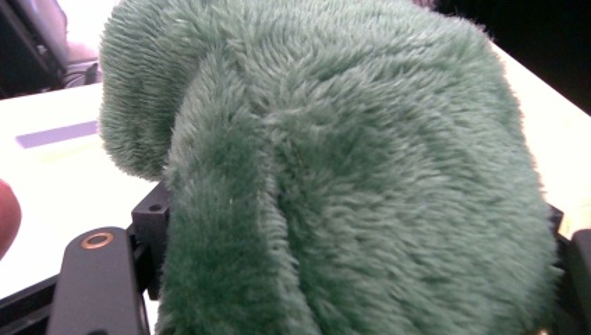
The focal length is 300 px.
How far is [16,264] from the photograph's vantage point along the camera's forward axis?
0.25 meters

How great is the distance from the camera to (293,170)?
0.196 ft

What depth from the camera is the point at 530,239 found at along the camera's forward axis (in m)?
0.06

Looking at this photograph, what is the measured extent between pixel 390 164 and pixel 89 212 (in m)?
0.30

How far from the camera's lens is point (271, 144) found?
0.06 meters

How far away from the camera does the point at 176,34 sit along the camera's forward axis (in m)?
0.08

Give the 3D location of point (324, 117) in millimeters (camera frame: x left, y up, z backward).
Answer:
(-6, 10, -62)

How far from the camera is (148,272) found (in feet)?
0.27

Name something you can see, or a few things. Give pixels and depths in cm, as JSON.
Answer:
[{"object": "green plush toy", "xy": [333, 168], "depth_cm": 6.0}]

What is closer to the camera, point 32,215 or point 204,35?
point 204,35

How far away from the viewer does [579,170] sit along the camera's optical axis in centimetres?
33.2

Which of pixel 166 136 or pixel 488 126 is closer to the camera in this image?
pixel 488 126

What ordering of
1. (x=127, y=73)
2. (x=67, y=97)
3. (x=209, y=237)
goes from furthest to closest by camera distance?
(x=67, y=97) → (x=127, y=73) → (x=209, y=237)

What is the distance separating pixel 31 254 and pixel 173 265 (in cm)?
27.6

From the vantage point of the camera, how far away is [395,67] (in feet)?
0.21

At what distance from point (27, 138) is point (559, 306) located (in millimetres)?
311

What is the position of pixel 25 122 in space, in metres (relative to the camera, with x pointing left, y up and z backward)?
(0.308, 0.052, -0.343)

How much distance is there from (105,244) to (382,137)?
2.80 inches
